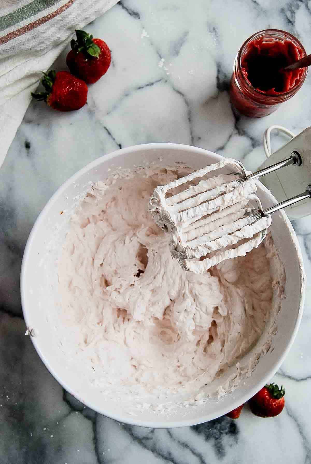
> narrower than 0.1 m, the pink whipped cream frosting? Return a boolean.
False
> How long is the fresh strawberry at (63, 91) in actual size? Report lengths in meters. Round it.
Around 0.05 m
> 0.1 m of clearance, enough for the jar with red strawberry sauce at (266, 73)? Return a boolean.
True
> Let me know whether the white ceramic bowl exceeds 0.5 m in width. Return a boolean.
False
> Please work out how wide the fresh strawberry at (63, 91) is. Report lengths in meters. Round it.
Around 0.04 m
